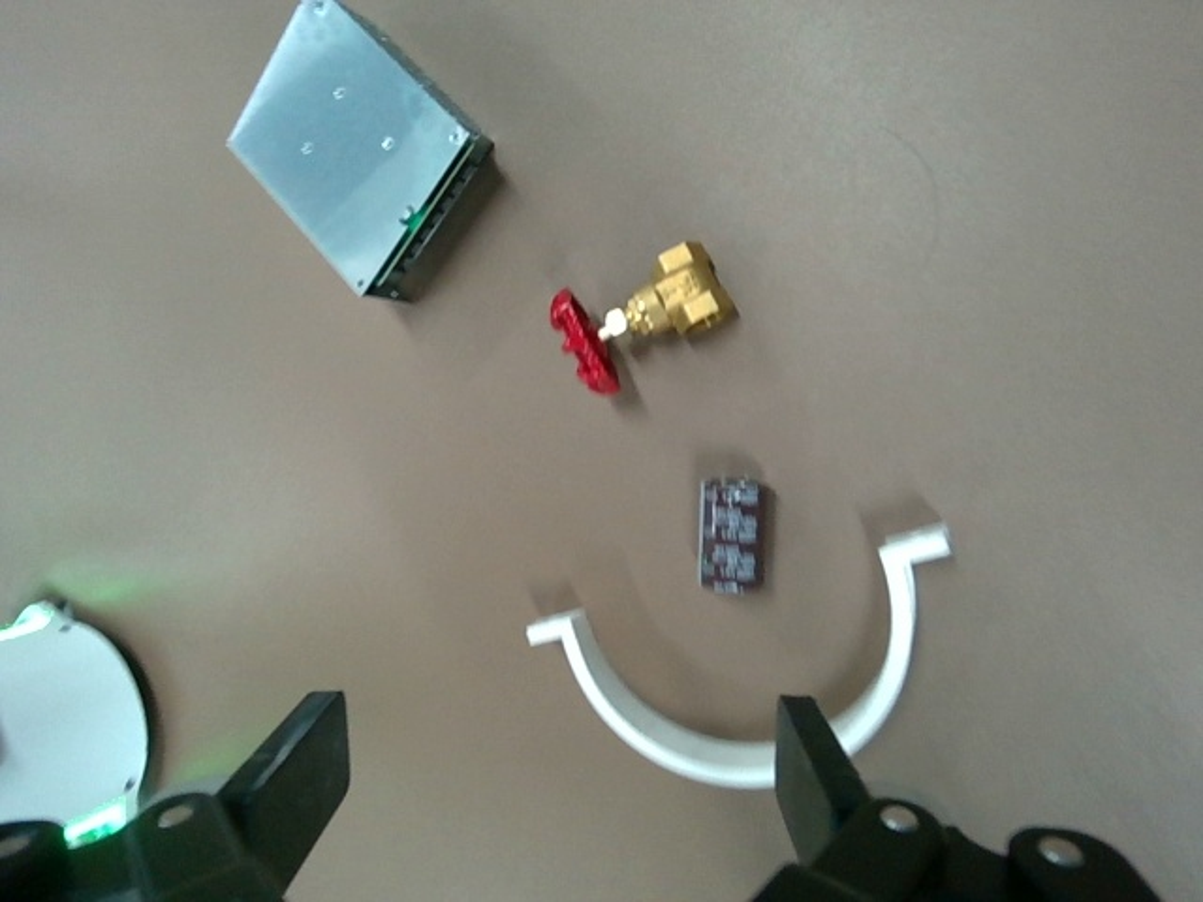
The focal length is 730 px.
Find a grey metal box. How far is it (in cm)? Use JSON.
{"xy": [363, 145], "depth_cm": 35.9}
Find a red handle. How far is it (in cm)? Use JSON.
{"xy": [585, 344], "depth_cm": 31.4}
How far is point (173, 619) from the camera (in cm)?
50.7
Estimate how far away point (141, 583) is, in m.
0.52
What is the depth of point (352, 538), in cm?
43.3
